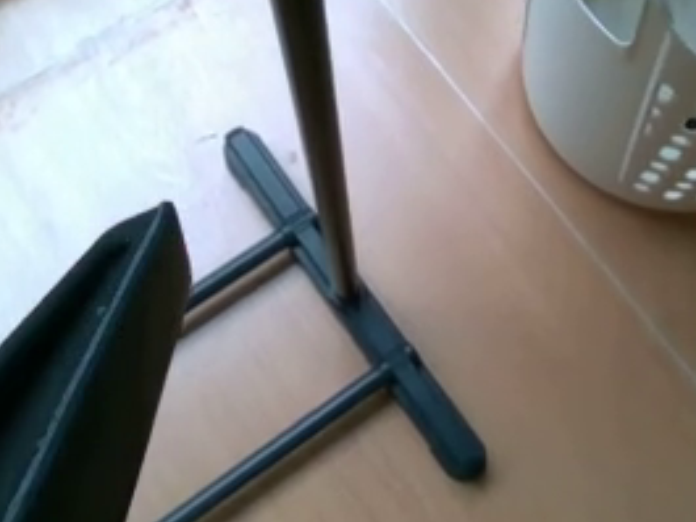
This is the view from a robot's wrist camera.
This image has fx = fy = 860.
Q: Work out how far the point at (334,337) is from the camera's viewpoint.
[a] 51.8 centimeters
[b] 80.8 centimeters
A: b
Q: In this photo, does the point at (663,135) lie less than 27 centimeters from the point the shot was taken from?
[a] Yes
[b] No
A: b
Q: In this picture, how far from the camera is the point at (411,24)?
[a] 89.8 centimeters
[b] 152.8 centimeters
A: a
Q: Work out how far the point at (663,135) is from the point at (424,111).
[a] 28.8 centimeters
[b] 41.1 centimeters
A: a
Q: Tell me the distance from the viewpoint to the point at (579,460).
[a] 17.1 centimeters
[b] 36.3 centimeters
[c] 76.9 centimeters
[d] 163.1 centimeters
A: c
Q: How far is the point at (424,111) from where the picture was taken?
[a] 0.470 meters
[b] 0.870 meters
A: b
